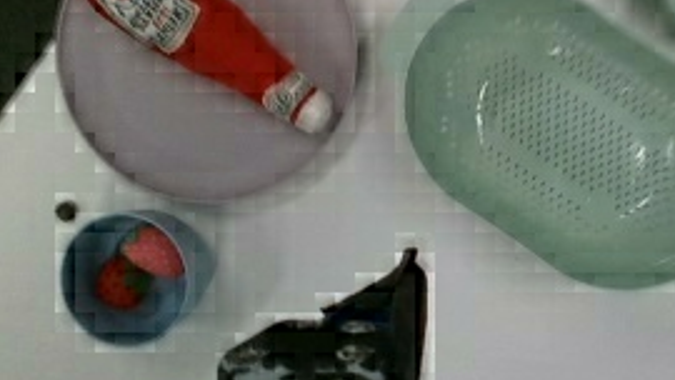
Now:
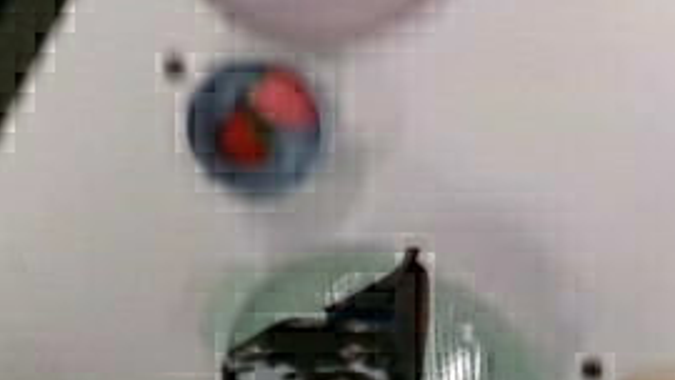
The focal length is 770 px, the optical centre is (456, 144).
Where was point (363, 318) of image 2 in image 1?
on the gripper
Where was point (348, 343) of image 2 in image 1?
on the gripper
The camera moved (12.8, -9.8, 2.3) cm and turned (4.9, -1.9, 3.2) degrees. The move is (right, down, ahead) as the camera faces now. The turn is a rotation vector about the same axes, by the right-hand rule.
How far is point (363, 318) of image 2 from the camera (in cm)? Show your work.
Same point in image 1: it moves with the camera, so can't triangulate
Depth ≈ 12.6 cm
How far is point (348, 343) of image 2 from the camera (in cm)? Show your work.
Same point in image 1: it moves with the camera, so can't triangulate
Depth ≈ 11.8 cm
